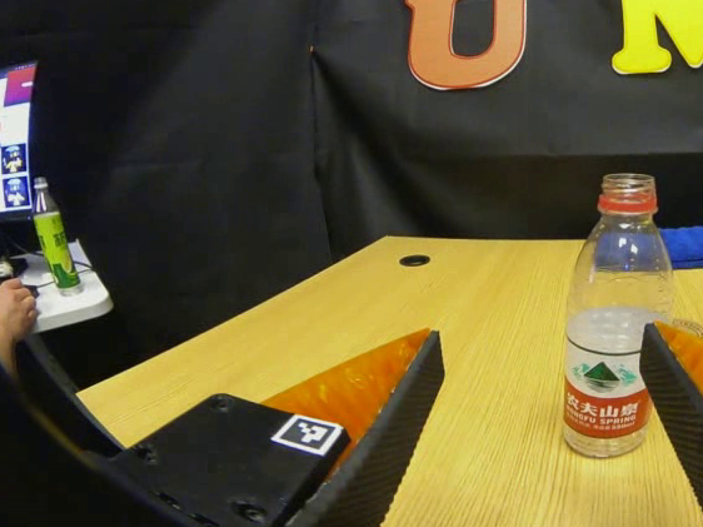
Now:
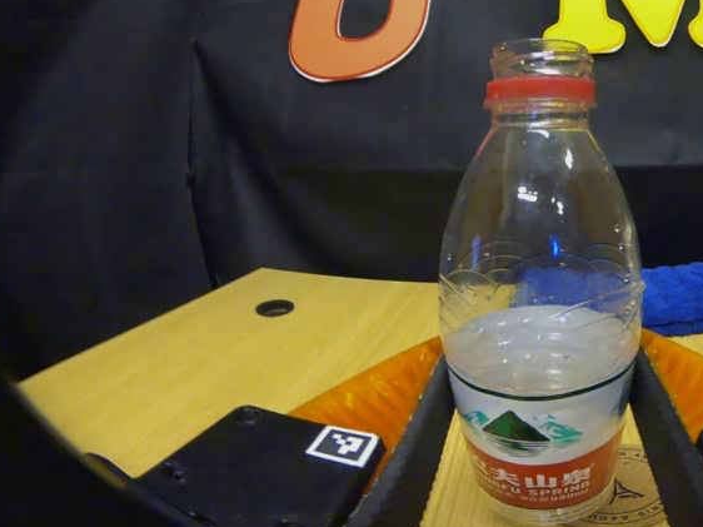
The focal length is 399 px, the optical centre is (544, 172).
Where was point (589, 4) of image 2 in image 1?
[645, 36]
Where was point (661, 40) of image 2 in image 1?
[696, 63]
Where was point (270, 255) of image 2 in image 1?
[388, 227]
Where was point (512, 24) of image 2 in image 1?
[588, 49]
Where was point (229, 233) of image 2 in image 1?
[349, 210]
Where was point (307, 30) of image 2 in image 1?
[423, 47]
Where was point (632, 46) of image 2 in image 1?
[676, 67]
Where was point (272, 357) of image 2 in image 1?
[430, 285]
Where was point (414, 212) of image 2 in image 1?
[518, 187]
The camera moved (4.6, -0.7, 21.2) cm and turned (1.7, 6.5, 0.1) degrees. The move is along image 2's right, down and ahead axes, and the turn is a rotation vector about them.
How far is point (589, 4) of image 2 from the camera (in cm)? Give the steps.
Match in image 1: (645, 36)
Lens distortion: too large to triangulate
Depth ≈ 49.3 cm
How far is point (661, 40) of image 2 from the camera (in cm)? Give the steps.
Match in image 1: (696, 63)
Lens distortion: too large to triangulate
Depth ≈ 48.0 cm
